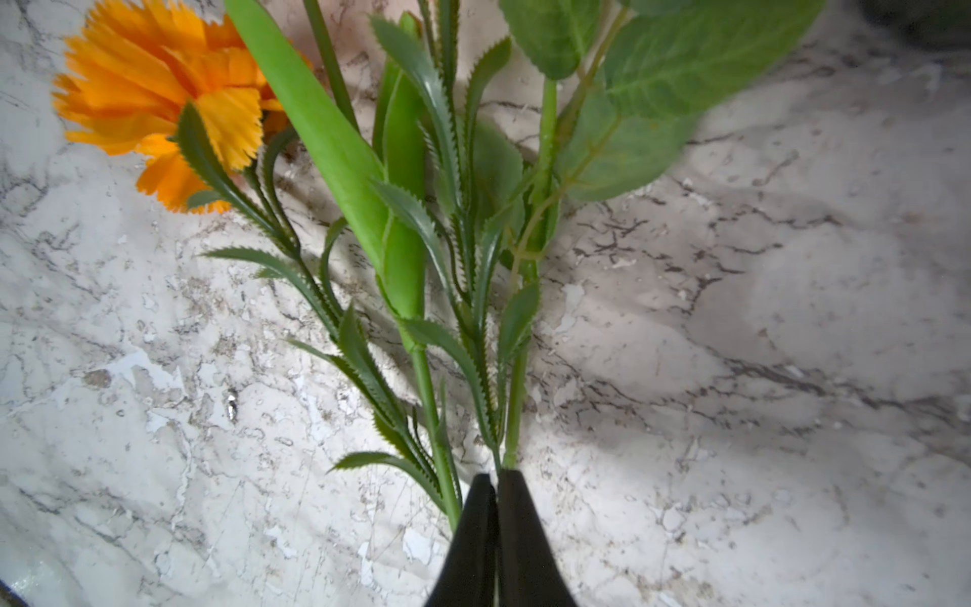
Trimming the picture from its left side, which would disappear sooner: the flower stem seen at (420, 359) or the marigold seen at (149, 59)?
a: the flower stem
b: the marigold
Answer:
b
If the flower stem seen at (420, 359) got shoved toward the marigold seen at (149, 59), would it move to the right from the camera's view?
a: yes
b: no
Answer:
b
